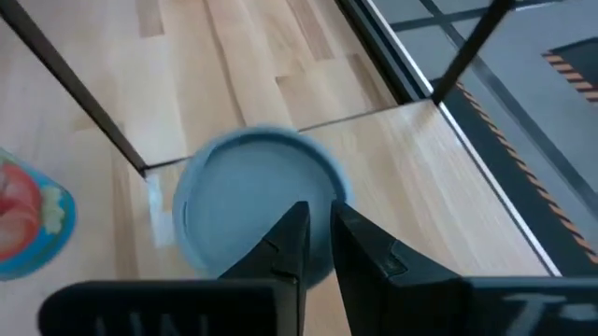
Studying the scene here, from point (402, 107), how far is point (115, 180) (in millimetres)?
211

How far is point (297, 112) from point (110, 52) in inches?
7.28

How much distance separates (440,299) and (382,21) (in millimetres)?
324

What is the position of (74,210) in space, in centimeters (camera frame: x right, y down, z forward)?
(-15.2, 2.9, 20.8)

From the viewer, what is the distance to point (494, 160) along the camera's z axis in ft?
4.046

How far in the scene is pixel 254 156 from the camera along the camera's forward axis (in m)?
0.135

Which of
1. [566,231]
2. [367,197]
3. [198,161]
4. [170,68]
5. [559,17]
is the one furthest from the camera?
[559,17]

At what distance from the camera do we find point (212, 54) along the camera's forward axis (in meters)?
0.288

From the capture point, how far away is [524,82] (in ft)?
4.771

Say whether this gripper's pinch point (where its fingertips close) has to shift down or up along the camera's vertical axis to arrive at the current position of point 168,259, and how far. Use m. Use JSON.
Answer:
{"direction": "down", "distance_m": 0.041}

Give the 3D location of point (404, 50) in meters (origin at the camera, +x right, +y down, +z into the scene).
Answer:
(0.109, -0.119, 0.309)

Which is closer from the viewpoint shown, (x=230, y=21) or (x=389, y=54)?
(x=389, y=54)

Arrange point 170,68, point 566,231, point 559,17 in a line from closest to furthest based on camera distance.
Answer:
point 170,68, point 566,231, point 559,17

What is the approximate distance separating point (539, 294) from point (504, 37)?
6.642 ft

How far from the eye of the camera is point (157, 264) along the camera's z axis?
0.645 ft

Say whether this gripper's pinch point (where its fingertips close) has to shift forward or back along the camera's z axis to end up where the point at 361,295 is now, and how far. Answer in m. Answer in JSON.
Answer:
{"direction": "back", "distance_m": 0.033}

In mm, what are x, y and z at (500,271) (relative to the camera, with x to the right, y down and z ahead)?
(108, 55, 161)

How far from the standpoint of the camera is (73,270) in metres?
0.192

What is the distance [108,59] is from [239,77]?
12.2 cm

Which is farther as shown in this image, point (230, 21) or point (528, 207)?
point (528, 207)

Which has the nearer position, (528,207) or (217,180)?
(217,180)

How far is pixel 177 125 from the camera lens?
248mm

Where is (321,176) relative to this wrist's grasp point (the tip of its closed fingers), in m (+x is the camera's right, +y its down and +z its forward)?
(0.001, -0.015, 0.026)

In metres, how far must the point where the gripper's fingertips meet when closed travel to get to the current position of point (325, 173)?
0.031

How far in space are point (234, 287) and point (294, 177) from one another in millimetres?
101

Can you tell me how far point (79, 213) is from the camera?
210 mm

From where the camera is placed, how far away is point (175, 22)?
12.06 inches
